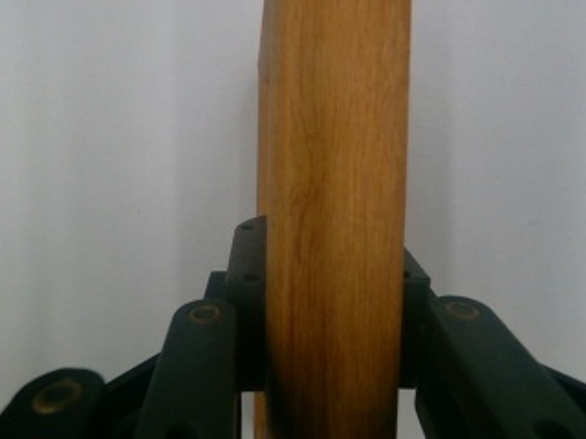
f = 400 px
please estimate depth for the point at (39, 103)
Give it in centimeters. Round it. ~19 centimeters
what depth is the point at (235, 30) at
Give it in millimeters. ~180 millimeters
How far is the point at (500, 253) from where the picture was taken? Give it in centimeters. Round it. ~18 centimeters
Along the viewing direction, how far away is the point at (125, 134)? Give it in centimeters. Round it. ~19 centimeters
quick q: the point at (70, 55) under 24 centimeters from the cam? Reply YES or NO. YES
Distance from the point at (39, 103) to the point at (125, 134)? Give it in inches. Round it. ~2 inches
